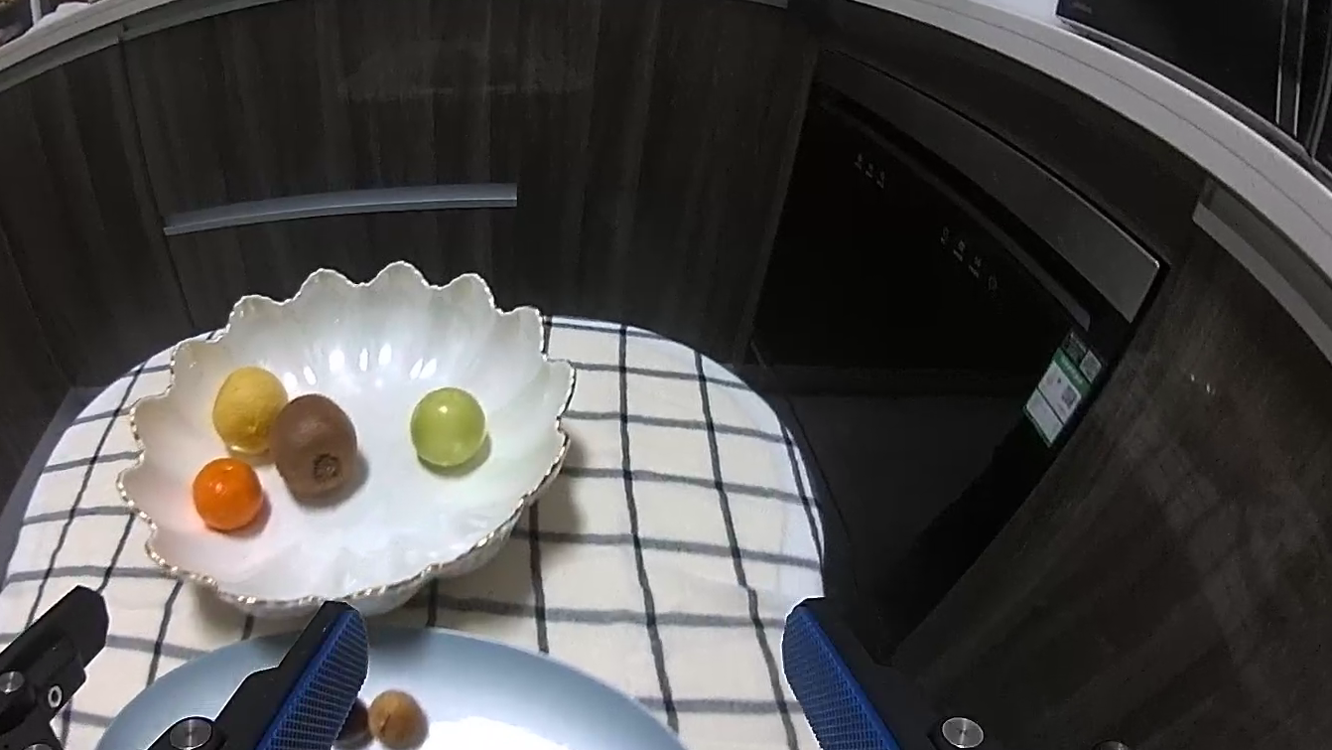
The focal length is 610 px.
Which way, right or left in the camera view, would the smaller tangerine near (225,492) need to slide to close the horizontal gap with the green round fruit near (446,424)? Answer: right
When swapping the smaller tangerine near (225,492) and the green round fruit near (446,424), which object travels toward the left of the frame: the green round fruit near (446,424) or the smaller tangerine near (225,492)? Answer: the green round fruit
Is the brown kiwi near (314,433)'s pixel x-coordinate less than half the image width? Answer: yes
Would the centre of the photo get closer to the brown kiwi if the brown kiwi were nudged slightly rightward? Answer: yes
